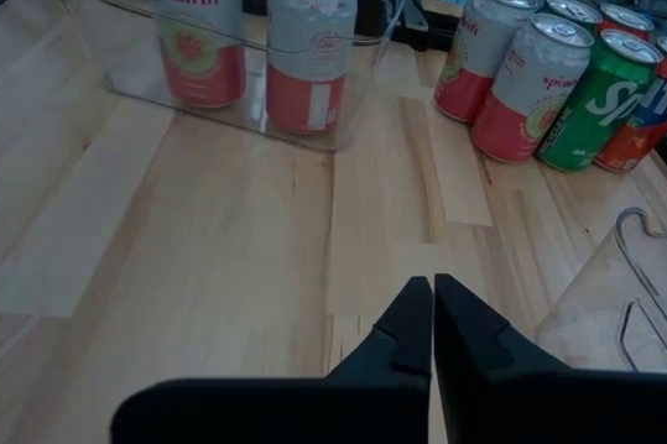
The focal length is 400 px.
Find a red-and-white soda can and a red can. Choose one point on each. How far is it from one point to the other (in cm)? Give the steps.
Red-and-white soda can: at (547, 58), depth ≈ 31.6 cm
Red can: at (201, 53), depth ≈ 30.4 cm
Gap across the image ≈ 26.8 cm
Depth gap = 31.6 − 30.4 = 1.2 cm
Straight-line distance = √(gap across the image² + depth gap²) = √(26.8² + 1.2²) = 26.8 cm
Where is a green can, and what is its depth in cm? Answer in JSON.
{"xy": [619, 77], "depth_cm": 33.0}
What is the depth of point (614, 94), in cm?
33.9
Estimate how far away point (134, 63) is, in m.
0.362
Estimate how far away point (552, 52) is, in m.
0.314
